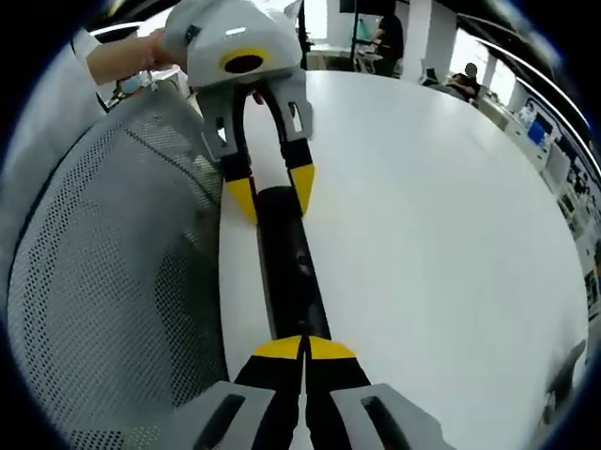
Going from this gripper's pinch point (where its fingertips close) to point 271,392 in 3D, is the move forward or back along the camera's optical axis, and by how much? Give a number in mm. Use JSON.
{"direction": "back", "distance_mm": 77}

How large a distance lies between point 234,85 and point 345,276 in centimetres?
17.6

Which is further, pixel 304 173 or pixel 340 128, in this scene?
pixel 340 128

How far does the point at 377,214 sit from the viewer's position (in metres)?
0.188

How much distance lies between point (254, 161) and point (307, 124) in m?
0.119

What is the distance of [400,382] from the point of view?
11.0cm

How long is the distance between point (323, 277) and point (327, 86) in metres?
0.504

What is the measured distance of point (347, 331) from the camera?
13.5cm

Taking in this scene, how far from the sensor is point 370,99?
1.177 ft

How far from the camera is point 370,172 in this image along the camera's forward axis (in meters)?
0.220

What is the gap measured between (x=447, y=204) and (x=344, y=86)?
434mm

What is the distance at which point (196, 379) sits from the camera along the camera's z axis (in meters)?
0.106

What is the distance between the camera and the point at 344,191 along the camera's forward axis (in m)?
0.203

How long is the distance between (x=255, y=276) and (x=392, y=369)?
134 mm

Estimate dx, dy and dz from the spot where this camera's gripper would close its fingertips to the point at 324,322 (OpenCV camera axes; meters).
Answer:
(0.005, 0.003, 0.003)

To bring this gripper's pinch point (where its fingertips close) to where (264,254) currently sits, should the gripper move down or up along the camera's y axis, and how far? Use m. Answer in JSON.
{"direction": "up", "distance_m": 0.043}

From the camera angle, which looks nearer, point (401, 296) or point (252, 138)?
point (401, 296)

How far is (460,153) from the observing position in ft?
0.860

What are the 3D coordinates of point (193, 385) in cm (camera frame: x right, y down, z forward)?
(-8.0, 10.8, 10.0)

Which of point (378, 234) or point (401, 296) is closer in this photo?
point (401, 296)

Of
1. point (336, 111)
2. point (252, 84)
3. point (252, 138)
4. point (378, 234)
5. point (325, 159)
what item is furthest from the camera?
point (336, 111)

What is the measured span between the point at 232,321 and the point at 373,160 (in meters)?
0.241

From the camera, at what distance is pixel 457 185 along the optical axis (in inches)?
8.45

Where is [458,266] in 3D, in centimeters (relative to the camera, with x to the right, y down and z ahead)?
(16.1, 2.8, 15.5)

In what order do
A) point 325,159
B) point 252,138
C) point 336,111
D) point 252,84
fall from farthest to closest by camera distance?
point 336,111
point 252,138
point 325,159
point 252,84

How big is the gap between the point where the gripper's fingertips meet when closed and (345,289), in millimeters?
37

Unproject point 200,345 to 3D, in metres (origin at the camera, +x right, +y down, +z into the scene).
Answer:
(-0.080, 0.084, 0.126)
